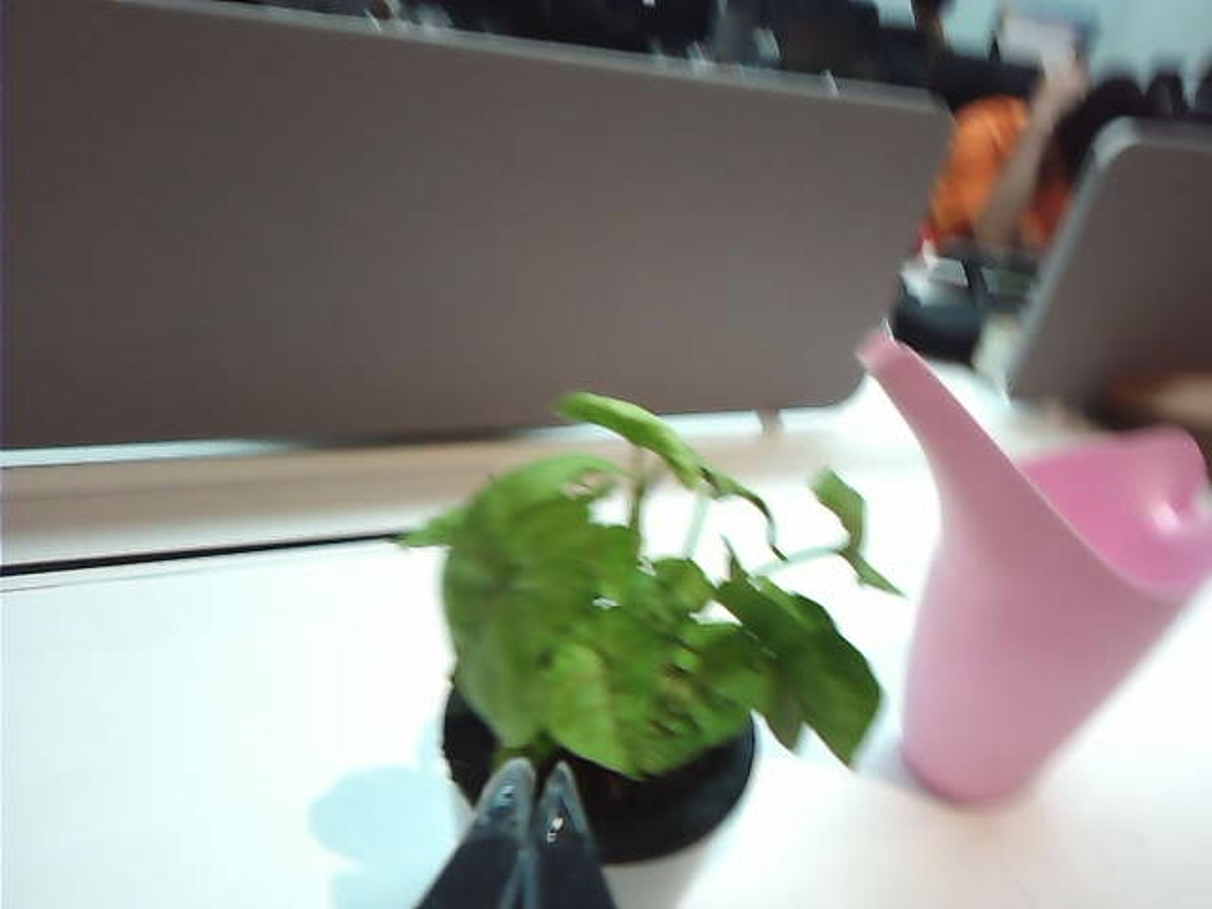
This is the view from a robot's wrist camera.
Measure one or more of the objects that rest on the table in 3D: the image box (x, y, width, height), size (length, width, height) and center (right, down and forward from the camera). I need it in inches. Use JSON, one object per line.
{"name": "green potted plant", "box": [401, 392, 495, 470], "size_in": [6.4, 5.4, 10.6], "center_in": [0.4, 4.4, 13.5]}

